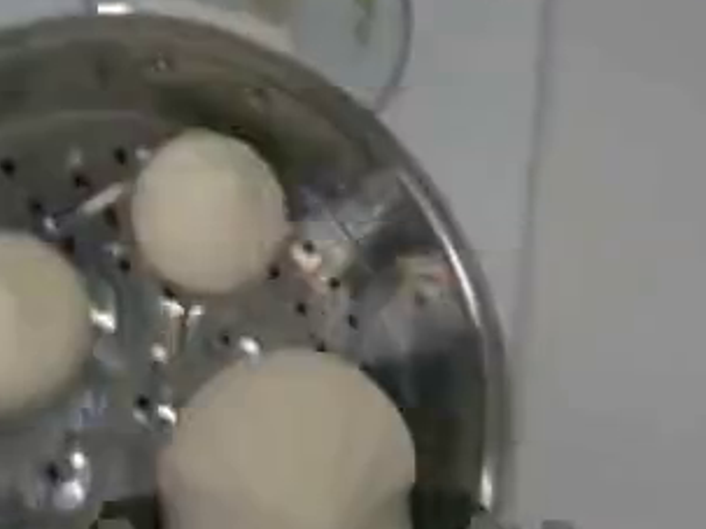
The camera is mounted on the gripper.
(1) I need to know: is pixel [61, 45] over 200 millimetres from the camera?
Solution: Yep.
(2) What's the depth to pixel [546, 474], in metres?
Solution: Approx. 0.552 metres.
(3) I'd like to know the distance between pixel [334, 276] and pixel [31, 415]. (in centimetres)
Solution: Approx. 16.7 centimetres.
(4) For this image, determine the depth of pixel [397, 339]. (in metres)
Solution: Approx. 0.376 metres.
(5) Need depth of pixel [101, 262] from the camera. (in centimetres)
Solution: Approx. 34.5 centimetres.
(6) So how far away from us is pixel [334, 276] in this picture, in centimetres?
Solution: Approx. 39.9 centimetres.
